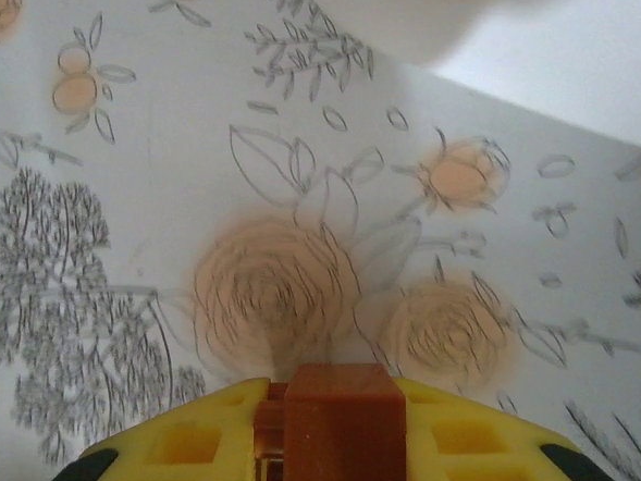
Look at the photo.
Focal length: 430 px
<question>Based on this photo, what's the distance between the brownish-orange block @ (341, 424) and the spot at pixel (519, 346), in cm?</question>
<answer>Around 5.1 centimeters.</answer>
<question>Camera-to-brownish-orange block @ (341, 424) range, in cm?</question>
<answer>I'd estimate 6.7 centimeters.</answer>
<question>Measure the straight-line distance from the spot at pixel (83, 287) to the spot at pixel (373, 212). Measure in cm.</question>
<answer>7.6 centimeters</answer>
<question>what depth is the spot at pixel (5, 19) at
Measure in cm.</question>
<answer>About 12.0 centimeters.</answer>
<question>How far is the spot at pixel (83, 287) from where the picture was taken, in cm?</question>
<answer>Around 10.8 centimeters.</answer>
